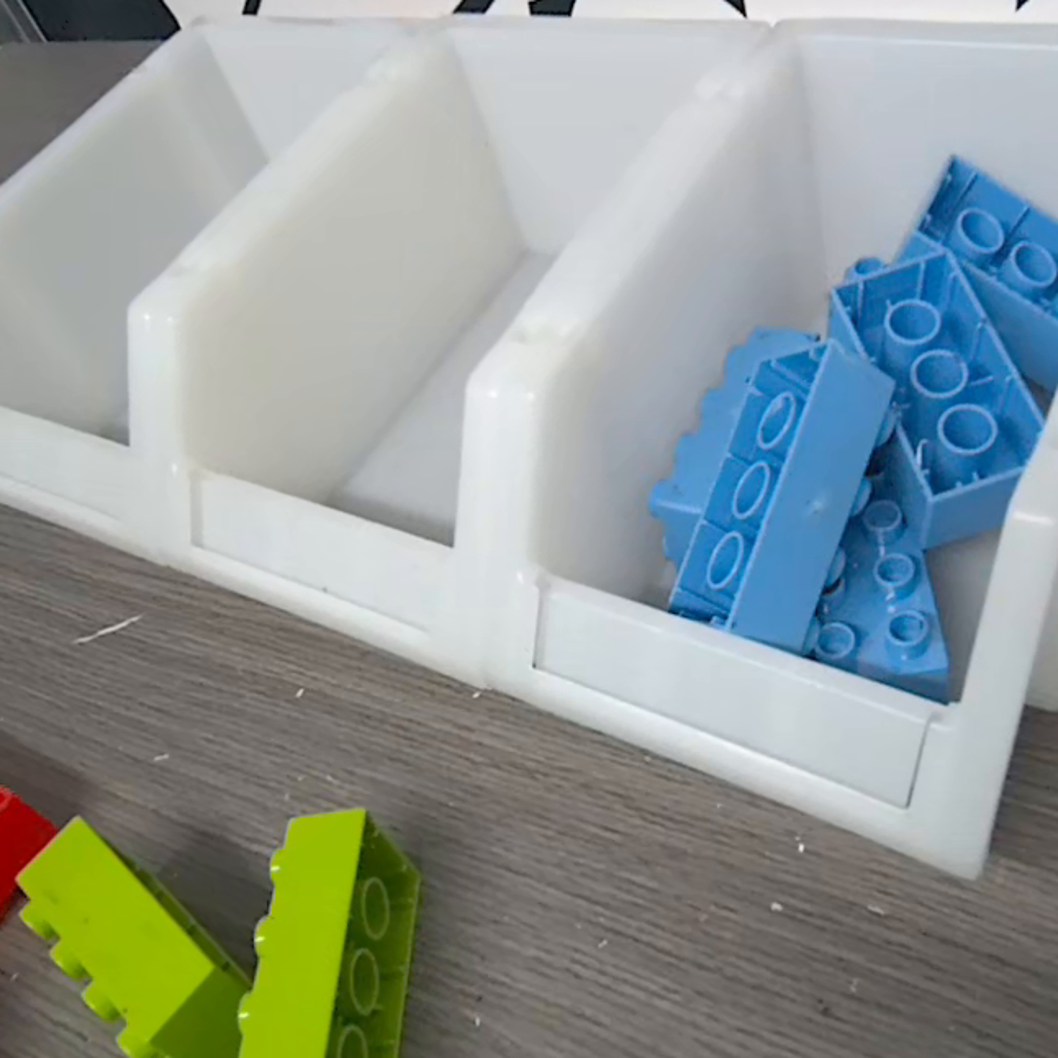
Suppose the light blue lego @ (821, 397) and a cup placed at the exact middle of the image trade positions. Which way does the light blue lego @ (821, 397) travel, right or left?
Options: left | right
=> left
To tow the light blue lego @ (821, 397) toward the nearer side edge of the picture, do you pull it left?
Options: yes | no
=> no
